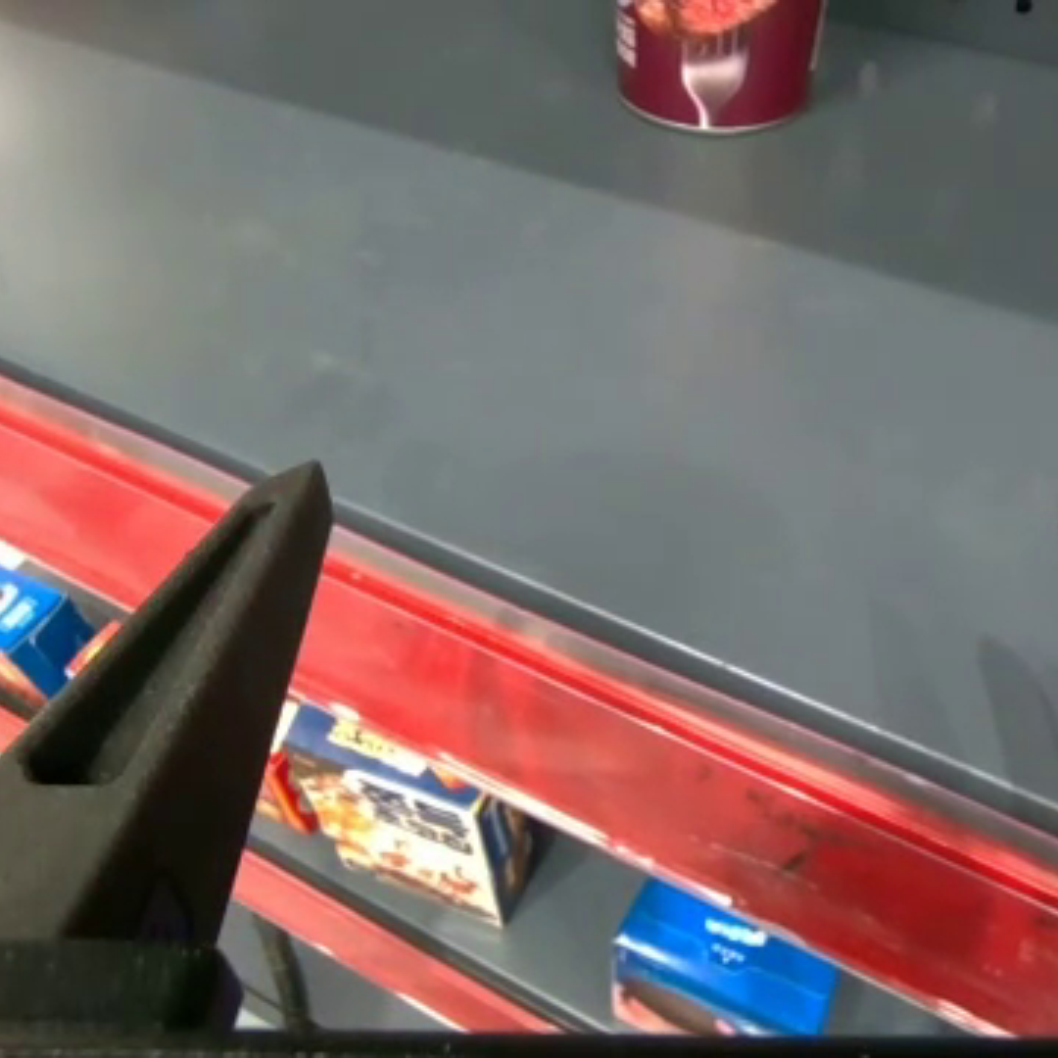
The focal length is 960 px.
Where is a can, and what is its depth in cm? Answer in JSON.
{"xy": [715, 57], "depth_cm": 28.9}
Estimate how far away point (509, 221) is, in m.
0.266
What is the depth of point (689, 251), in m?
0.257
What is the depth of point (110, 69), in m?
0.318
